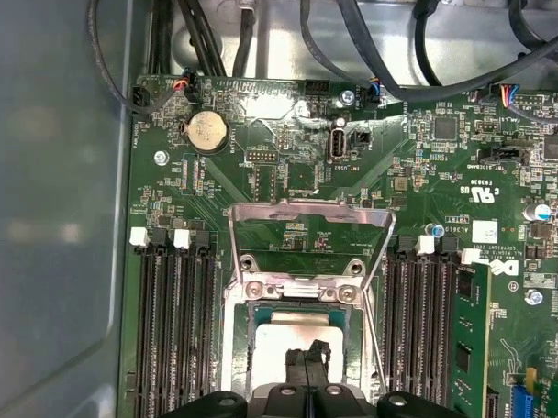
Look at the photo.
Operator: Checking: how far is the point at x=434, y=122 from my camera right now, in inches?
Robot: 7.4 inches
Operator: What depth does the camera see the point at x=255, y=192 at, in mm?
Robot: 188 millimetres
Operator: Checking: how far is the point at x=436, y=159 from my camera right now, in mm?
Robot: 188 millimetres
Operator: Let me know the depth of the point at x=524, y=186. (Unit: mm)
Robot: 187 millimetres
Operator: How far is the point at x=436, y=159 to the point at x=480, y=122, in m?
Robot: 0.031 metres
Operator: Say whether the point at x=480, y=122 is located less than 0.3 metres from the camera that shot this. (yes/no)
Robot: yes
